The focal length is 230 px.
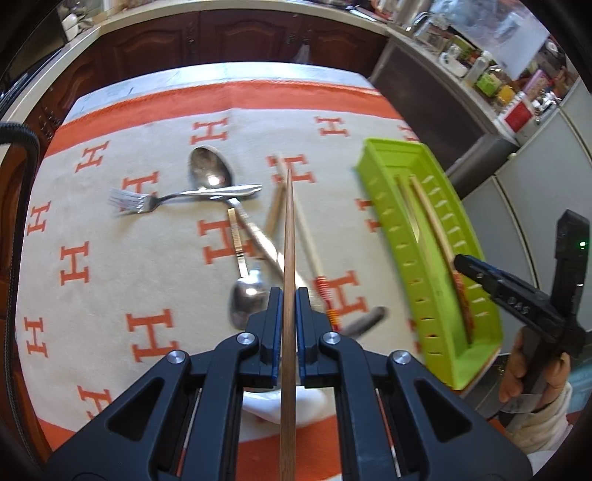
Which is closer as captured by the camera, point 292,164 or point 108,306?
point 108,306

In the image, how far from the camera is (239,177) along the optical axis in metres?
0.236

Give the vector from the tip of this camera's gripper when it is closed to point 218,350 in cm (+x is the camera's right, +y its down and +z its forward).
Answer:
(-2.5, 0.6, -6.1)

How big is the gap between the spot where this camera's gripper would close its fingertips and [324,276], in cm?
8.5

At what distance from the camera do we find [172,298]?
6.78 inches

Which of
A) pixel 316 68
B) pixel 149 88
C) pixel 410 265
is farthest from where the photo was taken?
pixel 316 68

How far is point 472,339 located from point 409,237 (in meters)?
0.183

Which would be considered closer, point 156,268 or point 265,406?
point 265,406

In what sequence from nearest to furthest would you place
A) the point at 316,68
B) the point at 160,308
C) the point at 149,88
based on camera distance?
the point at 160,308 < the point at 149,88 < the point at 316,68

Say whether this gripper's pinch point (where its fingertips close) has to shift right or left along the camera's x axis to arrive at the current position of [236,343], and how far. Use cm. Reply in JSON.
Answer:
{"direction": "left", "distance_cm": 1.9}

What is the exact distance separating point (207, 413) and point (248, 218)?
185 millimetres

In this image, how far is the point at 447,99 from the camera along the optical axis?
0.520 meters

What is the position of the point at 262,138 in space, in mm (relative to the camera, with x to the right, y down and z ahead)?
(-34, -120, 268)

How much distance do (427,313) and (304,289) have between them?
0.155 metres

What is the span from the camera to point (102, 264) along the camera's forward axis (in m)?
0.165

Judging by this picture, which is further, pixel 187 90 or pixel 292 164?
pixel 187 90

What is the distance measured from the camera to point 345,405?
1.88 inches

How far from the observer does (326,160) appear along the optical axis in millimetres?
273

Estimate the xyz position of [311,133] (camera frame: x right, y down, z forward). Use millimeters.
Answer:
(30, -139, 291)

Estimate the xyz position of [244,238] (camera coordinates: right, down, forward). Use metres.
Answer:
(-0.042, 0.004, 0.208)

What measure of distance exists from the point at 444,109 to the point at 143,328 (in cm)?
90.1

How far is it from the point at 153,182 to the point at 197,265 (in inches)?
4.27

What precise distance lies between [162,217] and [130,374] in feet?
0.505

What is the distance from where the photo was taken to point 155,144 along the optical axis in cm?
23.3

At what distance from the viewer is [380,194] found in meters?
0.241

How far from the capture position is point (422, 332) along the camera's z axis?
194 mm

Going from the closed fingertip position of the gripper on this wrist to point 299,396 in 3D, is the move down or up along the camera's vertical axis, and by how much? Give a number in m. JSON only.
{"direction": "down", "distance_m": 0.097}
